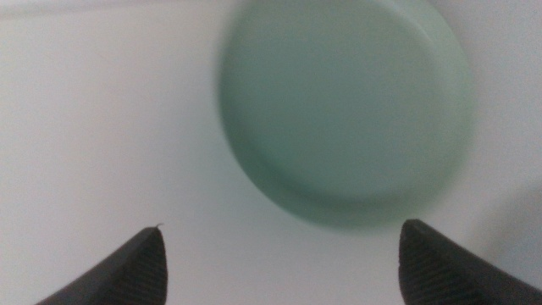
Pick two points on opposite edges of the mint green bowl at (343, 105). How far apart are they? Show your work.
Physical span ≈ 19.4 cm
Edges: (220, 113), (471, 113)
Span in the image = 471 − 220 = 251 px
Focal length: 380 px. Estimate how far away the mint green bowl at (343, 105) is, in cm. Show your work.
Depth = focal length × physical span ÷ span in the image = 380 × 19.4 ÷ 251 = 29.4 cm
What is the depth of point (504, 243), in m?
0.284
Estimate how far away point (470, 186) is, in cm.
29.0
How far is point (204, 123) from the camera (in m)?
0.274
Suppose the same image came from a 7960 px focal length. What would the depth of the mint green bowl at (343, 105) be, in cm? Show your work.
Depth = focal length × physical span ÷ span in the image = 7960 × 19.4 ÷ 251 = 615.2 cm
